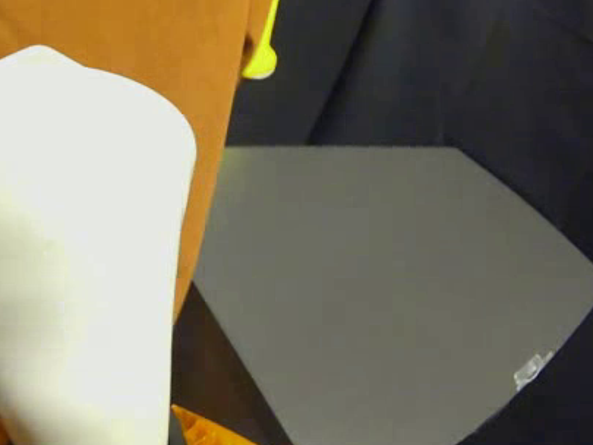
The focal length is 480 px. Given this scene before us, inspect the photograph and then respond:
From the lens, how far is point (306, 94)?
1.011 metres

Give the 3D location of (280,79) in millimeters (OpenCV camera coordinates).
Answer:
(-17, -318, 919)

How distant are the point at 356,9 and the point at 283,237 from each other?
2.636 feet

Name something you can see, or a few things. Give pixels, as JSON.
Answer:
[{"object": "grey tabletop", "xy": [396, 300]}, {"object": "white garment steamer", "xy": [30, 256]}]

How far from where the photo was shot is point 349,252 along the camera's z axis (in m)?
0.377

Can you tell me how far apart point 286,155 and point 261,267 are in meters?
0.192

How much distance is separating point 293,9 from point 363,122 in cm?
35.3

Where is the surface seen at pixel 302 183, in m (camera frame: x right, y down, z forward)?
(0.006, -0.040, 0.444)

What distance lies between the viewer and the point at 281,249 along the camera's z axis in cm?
34.8

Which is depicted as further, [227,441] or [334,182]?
[334,182]

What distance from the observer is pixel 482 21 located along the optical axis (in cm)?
91.8

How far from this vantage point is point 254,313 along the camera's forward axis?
0.920 ft

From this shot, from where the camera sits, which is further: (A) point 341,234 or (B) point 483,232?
(B) point 483,232

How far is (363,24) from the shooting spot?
3.286 ft

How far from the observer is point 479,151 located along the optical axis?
100.4 cm

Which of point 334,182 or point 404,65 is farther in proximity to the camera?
point 404,65

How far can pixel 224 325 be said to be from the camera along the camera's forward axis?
263 mm

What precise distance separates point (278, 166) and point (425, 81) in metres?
0.703
